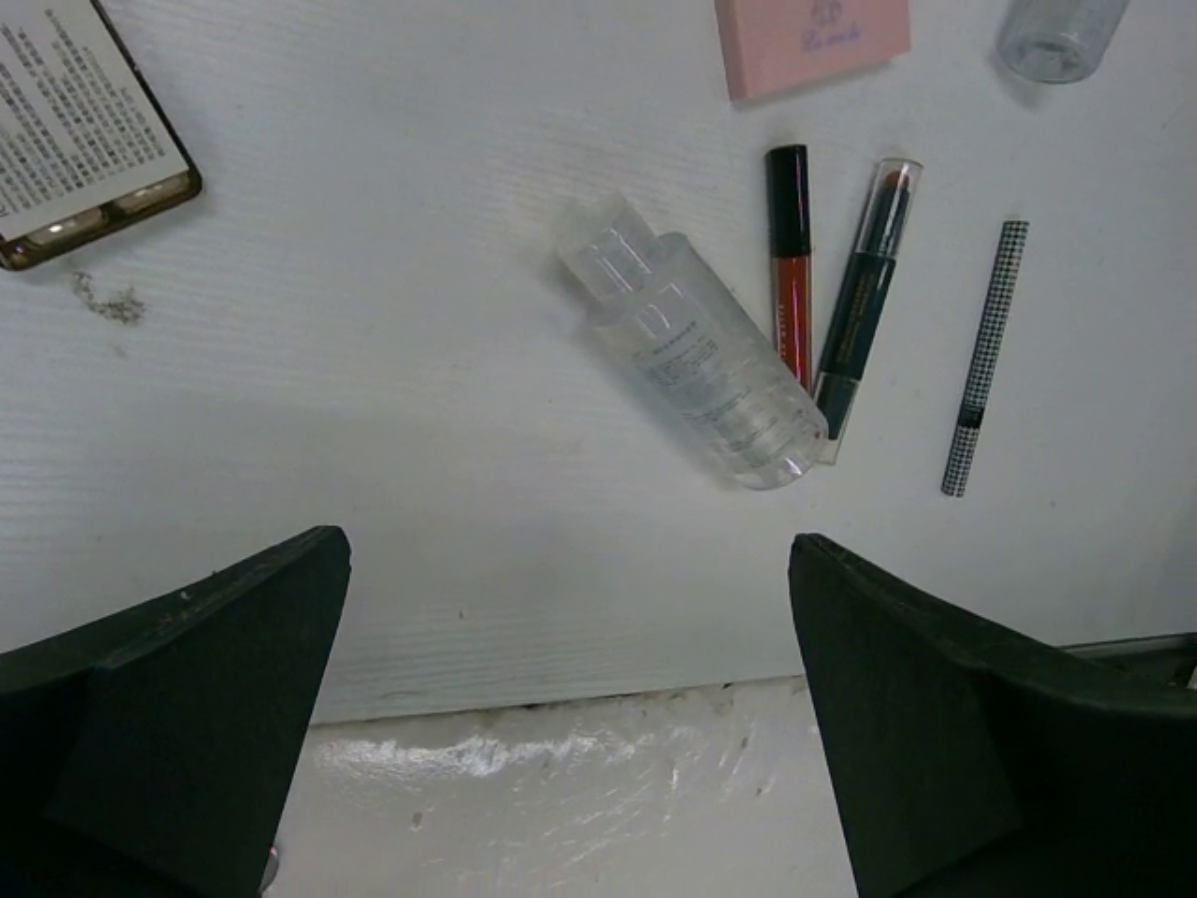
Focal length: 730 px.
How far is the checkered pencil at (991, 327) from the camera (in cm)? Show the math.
True span ≈ 12.8 cm
Opposite edges: (952, 496), (1017, 222)
Span in pixels = √((1017 − 952)² + (496 − 222)²) = 282 px
Distance = focal length × true span ÷ span in pixels = 730 × 12.8 ÷ 282 = 33.1 cm
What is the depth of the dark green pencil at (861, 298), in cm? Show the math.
True span ≈ 1.7 cm
Opposite edges: (840, 293), (883, 305)
Span in pixels = √((883 − 840)² + (305 − 293)²) = 45 px
Distance = focal length × true span ÷ span in pixels = 730 × 1.7 ÷ 45 = 27.6 cm
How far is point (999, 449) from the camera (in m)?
0.37
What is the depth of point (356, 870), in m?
0.28
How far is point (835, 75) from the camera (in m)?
0.26
